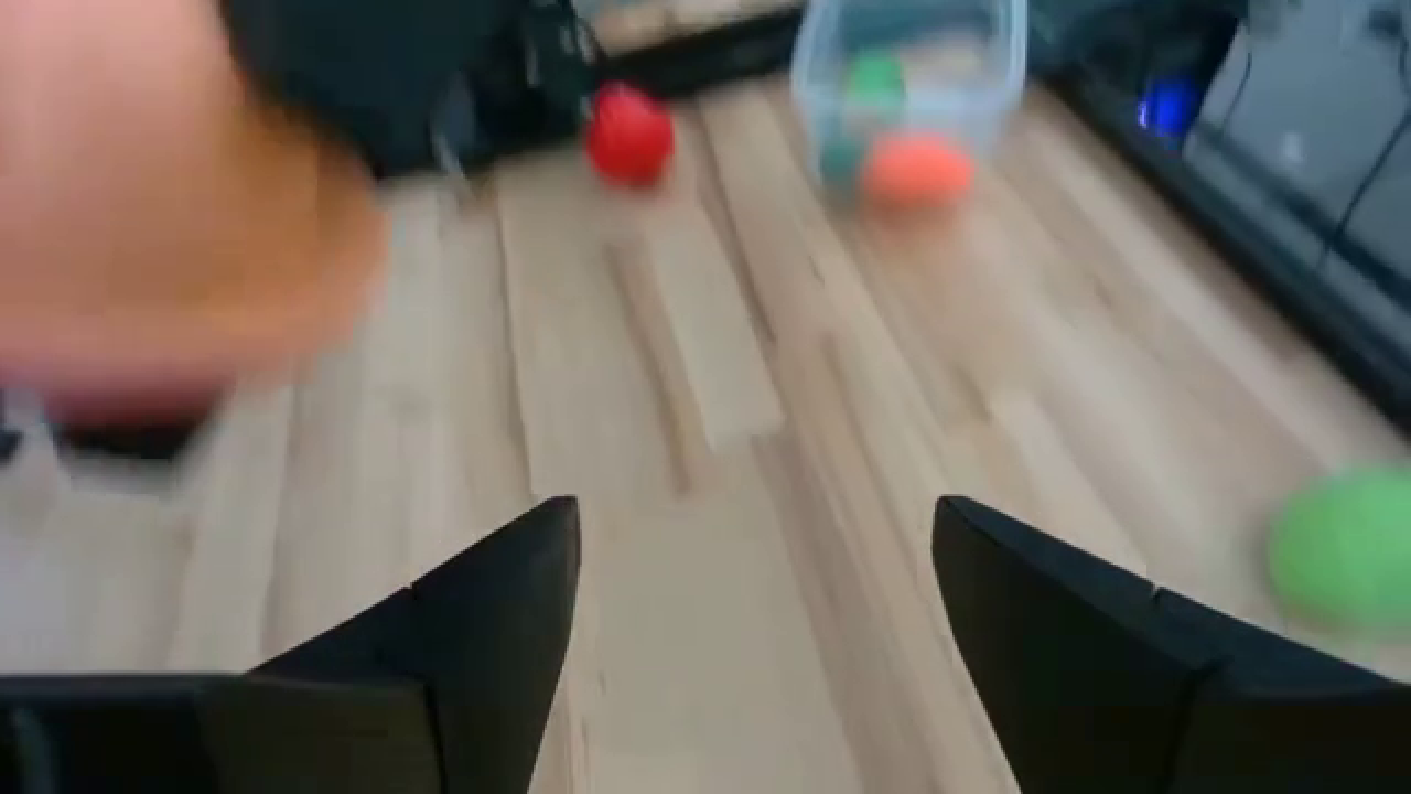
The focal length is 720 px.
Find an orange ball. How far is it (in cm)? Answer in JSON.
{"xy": [918, 168], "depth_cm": 41.3}
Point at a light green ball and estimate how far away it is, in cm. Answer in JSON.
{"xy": [1339, 541], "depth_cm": 26.1}
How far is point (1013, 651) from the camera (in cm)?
8.5
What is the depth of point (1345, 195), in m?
1.476
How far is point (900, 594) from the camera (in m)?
0.307
